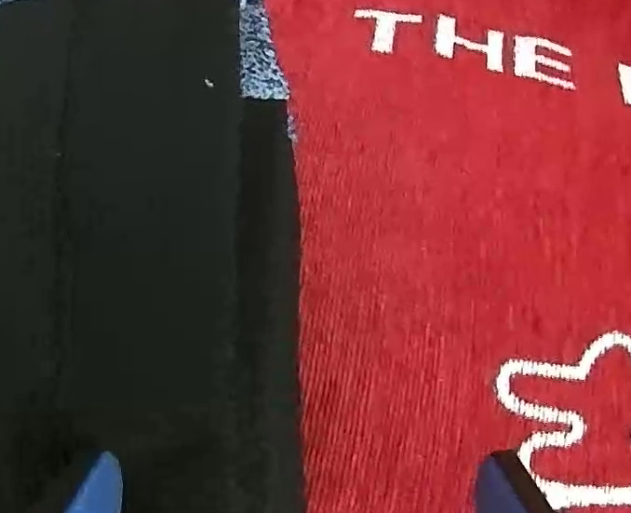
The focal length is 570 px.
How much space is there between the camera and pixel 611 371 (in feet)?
0.534

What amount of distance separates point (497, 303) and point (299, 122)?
0.296 ft

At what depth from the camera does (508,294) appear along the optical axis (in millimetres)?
172

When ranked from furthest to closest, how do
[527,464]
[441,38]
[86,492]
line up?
[441,38] → [527,464] → [86,492]

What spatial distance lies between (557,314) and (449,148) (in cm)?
6.7

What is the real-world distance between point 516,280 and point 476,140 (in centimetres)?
5.3

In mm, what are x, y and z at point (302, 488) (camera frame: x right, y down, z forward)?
(-3, 61, 144)

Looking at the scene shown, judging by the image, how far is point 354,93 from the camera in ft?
0.659

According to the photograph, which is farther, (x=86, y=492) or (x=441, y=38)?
(x=441, y=38)

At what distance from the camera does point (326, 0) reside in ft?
0.720

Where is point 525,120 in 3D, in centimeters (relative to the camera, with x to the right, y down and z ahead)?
(7.7, -5.1, 19.9)

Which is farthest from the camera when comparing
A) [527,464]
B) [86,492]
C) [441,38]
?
[441,38]

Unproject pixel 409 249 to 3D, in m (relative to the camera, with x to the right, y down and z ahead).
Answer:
(0.029, -0.002, 0.177)

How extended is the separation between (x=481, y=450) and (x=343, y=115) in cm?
11.9

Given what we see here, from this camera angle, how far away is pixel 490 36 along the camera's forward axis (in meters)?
0.214

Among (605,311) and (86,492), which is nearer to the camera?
(86,492)

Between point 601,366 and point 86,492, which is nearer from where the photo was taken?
point 86,492

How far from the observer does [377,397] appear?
15.9cm

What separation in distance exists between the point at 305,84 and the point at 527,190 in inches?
3.42

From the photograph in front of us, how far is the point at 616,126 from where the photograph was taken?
20.1 cm

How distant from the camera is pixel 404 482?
150mm

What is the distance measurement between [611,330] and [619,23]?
5.82 inches

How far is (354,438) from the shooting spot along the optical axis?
0.507 feet
